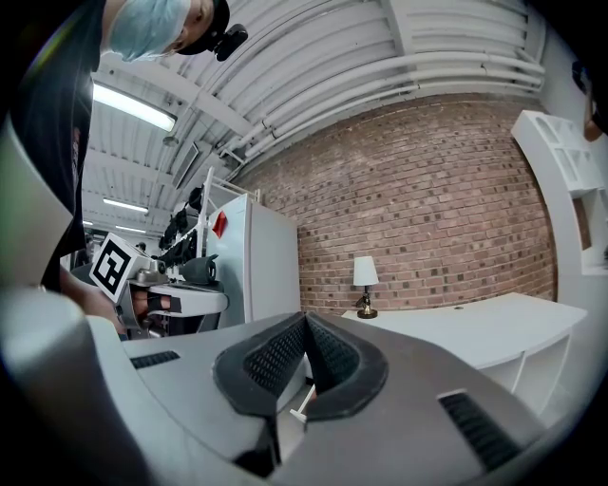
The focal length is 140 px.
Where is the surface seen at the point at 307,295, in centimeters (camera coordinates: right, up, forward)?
(2.6, -49.4, 119.0)

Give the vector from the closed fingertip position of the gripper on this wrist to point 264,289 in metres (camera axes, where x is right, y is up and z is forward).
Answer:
(-0.238, -0.254, 0.724)

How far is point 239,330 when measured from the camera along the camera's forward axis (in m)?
0.070

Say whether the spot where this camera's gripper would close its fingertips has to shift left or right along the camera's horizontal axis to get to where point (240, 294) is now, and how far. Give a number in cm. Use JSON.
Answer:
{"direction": "left", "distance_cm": 33.6}

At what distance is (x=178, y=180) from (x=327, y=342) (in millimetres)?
3278

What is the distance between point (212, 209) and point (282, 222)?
0.727 metres

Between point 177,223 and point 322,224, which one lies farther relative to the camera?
point 177,223

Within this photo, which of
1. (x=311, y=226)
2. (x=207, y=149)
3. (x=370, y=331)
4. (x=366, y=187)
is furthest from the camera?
(x=207, y=149)

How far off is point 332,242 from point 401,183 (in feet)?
2.330

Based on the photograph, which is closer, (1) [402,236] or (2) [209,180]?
(1) [402,236]

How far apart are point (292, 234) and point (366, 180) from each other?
0.765m

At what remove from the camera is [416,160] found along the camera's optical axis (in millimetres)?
860

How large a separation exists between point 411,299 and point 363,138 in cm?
141.4

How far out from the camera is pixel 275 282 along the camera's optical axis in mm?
931

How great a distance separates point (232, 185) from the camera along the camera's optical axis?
139.3cm

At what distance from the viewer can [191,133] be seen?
1493 millimetres

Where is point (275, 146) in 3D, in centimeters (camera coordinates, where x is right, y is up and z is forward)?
(-40.4, 127.6, 173.4)

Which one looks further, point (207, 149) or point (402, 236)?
point (207, 149)

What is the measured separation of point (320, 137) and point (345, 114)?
0.384 meters

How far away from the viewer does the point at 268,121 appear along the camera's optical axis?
1.236 m

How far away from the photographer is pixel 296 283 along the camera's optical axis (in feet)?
3.758

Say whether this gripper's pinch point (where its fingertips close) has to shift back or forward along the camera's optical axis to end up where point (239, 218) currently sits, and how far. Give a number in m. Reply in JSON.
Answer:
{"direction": "forward", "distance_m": 0.687}

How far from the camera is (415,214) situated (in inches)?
33.17

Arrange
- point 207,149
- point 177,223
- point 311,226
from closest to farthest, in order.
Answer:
1. point 311,226
2. point 177,223
3. point 207,149

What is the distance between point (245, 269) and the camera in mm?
731

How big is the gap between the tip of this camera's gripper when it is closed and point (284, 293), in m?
0.954

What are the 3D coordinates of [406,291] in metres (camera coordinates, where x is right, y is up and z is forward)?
(0.685, -0.355, 0.807)
